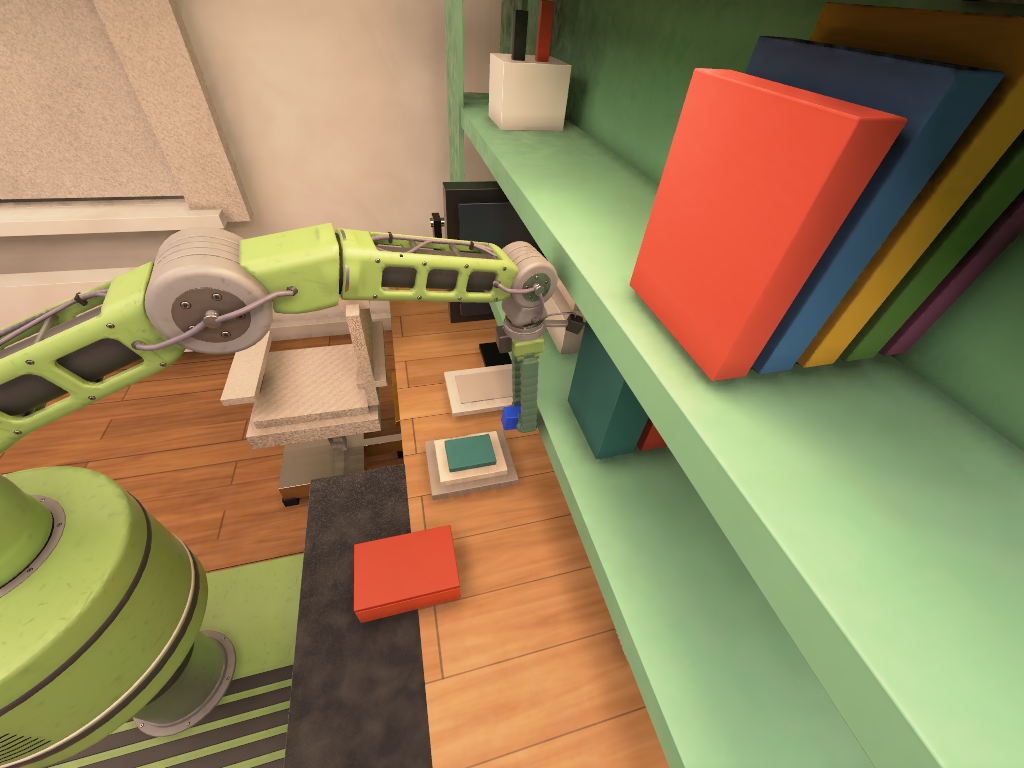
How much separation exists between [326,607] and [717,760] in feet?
2.339

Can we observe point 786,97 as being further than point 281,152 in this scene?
No

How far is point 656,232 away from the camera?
1.485 ft

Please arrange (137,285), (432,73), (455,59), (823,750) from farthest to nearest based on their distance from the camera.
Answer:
1. (432,73)
2. (455,59)
3. (823,750)
4. (137,285)

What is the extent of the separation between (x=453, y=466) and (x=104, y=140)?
83.16 inches

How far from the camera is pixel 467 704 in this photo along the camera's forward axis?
74.2 cm

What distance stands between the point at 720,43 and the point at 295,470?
1.925 meters

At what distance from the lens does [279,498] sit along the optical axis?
182.7cm

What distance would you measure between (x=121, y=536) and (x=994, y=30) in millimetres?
1007

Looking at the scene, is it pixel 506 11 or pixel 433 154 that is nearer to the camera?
pixel 506 11

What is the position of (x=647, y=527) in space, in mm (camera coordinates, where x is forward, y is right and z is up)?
(666, 218, -231)

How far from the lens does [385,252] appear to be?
0.476m

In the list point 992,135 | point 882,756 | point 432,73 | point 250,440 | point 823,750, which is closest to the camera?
point 882,756

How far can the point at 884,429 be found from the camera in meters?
0.384

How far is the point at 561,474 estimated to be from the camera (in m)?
0.750

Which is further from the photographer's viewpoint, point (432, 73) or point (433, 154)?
point (433, 154)

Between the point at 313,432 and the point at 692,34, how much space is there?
1498 mm

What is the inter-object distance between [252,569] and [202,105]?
177.6 centimetres

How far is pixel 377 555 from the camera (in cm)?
84.5

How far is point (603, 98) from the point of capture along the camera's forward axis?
0.995 m

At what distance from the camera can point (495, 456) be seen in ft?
3.532

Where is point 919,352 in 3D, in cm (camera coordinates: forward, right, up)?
(44.3, 43.7, 3.4)

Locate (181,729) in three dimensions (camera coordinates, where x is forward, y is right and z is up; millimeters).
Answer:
(872, -697, -728)
